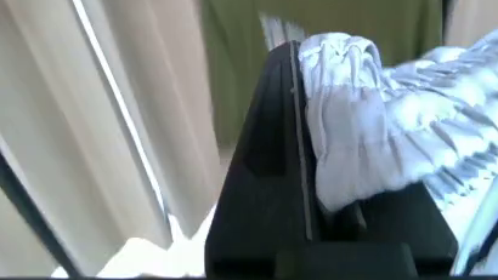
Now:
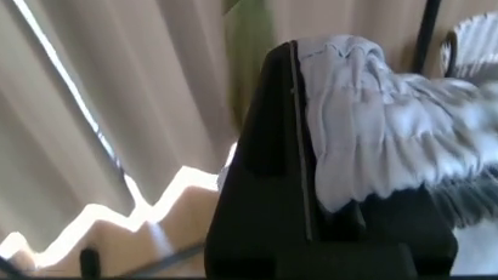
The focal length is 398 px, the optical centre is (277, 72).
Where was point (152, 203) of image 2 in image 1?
[189, 237]
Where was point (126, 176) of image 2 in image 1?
[170, 217]
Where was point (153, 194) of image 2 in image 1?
[192, 232]
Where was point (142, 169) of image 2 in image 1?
[184, 206]
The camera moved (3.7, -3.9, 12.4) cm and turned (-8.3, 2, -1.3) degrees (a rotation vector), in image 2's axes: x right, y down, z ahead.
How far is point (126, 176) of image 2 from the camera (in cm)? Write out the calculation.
In image 1: (170, 217)
Lens distortion: small
With the camera's turn undone = (170, 217) rotated by (8.3, -2, 1.3) degrees = (157, 153)
Shift in x = 157 - 126 = 31 px
Pixels from centre = 157 - 277 = -120 px
Depth = (focal length * move right - pixels from centre * move ahead) / shift = (398 * 3.7 - (-120) * 12.4) / 31 = (1472.6 - (-1488)) / 31 = 2960.6 / 31 = 95.5 cm
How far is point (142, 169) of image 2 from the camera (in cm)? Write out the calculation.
In image 1: (184, 206)
Lens distortion: small
With the camera's turn undone = (184, 206) rotated by (8.3, -2, 1.3) degrees = (171, 143)
Shift in x = 171 - 142 = 29 px
Pixels from centre = 171 - 277 = -106 px
Depth = (focal length * move right - pixels from centre * move ahead) / shift = (398 * 3.7 - (-106) * 12.4) / 29 = (1472.6 - (-1314.4)) / 29 = 2787 / 29 = 96.1 cm
